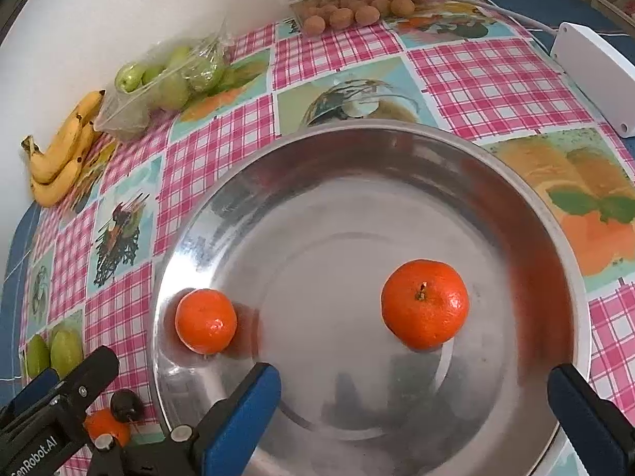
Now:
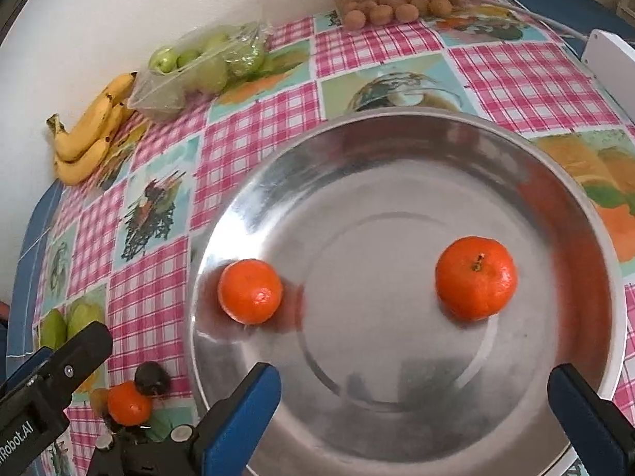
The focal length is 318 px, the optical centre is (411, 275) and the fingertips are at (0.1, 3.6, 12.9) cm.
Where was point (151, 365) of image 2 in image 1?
[125, 392]
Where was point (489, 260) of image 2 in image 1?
[435, 287]
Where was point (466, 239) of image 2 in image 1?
[413, 263]
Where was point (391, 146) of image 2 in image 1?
[341, 162]
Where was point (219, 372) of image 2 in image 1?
[182, 401]
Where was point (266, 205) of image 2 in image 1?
[218, 231]
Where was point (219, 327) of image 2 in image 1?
[179, 357]
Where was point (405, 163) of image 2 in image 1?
[357, 179]
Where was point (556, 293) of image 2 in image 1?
[515, 311]
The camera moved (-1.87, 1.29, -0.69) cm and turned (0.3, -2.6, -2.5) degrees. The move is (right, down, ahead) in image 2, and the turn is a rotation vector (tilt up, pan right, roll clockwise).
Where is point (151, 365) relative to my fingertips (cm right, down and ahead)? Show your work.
Match in image 1: (125, 392)
Lens distortion: too large to triangulate
Depth by eye: about 15.7 cm
Right of the camera: about -17.9 cm
Down from the camera: about 6.2 cm
Offset = (right, down, depth) - fingertips = (-17.9, 6.2, 15.7) - (0.1, 3.6, 12.9) = (-18.0, 2.6, 2.8) cm
If I closed now, would that point be between the fingertips? no
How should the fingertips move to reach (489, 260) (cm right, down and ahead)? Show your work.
Match in image 1: (435, 287)
Lens distortion: small
Without the rotation = (435, 287) rotated by (-0.3, 2.6, 2.5) degrees = (449, 290)
Parallax in x = 449 - 489 = -40 px
Pixels from centre = 449 - 411 = 38 px
Depth = (focal length * move right - pixels from centre * move ahead) / parallax = (318 * (-1.87) - 38 * (-0.69)) / (-40) = (-594.66 - (-26.22)) / (-40) = -568.44 / (-40) = 14.2 cm
Right of the camera = (x - centre x) * depth / focal length = (489 - 411) * 14.2 / 318 = 3.5 cm
Down from the camera = (y - centre y) * depth / focal length = (260 - 275) * 14.2 / 318 = -0.7 cm
Offset = (right, down, depth) - fingertips = (3.5, -0.7, 14.2) - (0.1, 3.6, 12.9) = (3.4, -4.3, 1.3) cm
If I closed now, would that point be between the fingertips? no
